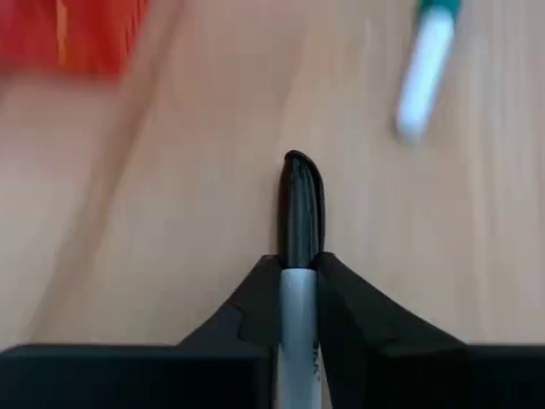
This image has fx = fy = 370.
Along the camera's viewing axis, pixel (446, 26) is 0.12 metres out.
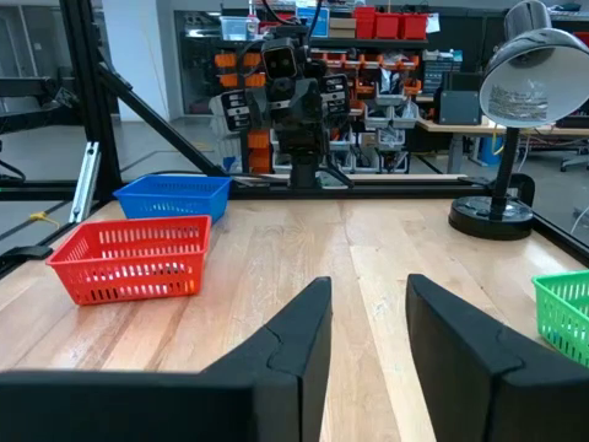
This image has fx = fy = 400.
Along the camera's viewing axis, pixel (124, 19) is 4.81 metres out.
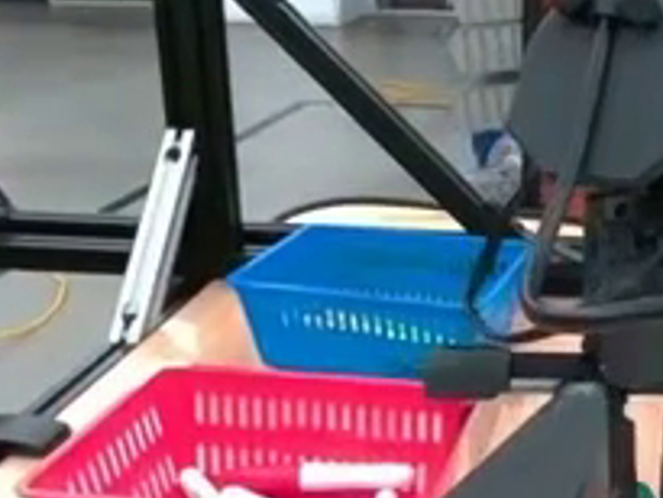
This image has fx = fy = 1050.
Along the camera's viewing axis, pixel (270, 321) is 0.61 metres out.
